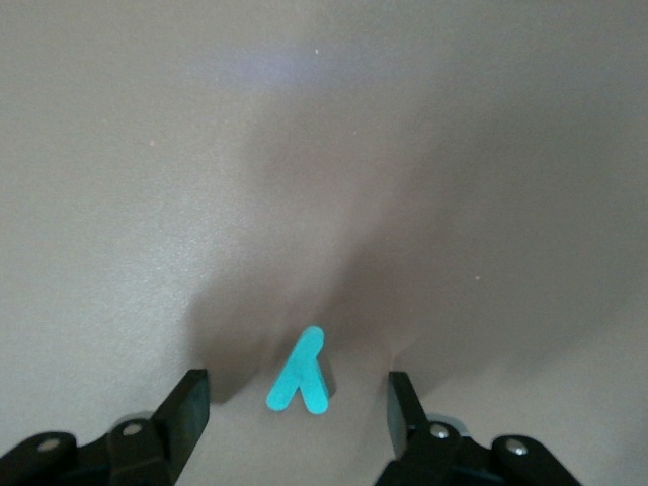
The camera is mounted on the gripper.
depth of pixel (x=613, y=345)
I'd estimate 6.0 inches.
Say how far pixel (x=384, y=429) is from pixel (x=105, y=52).
Roughly 7.0 inches in a straight line.
camera to pixel (x=268, y=264) distance pls
About 5.9 inches from the camera.
Depth of pixel (x=105, y=52) from the viewer?
Its depth is about 5.5 inches.
what's the real distance pixel (x=268, y=264) to pixel (x=96, y=229)
2.6 inches or so.
Judging from the image, how far is pixel (x=249, y=95) from pixel (x=613, y=345)?
It's about 6.7 inches.
